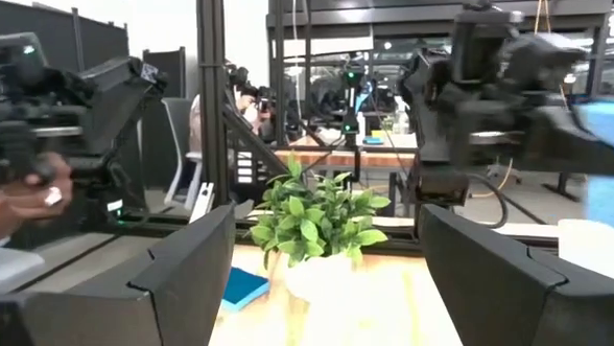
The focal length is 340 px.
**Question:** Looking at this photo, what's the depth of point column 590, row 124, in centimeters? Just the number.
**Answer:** 27.9

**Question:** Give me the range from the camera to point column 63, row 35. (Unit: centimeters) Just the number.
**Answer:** 258.1

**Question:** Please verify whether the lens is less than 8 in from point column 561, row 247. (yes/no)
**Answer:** No

